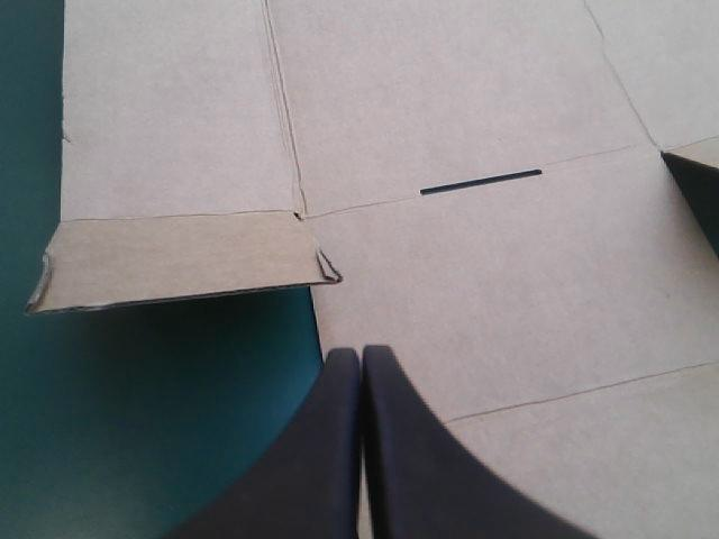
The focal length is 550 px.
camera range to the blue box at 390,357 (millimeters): Not in this picture.
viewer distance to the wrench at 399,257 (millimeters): Not in this picture.
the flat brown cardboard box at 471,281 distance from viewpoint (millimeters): 241
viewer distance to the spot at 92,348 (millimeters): 225
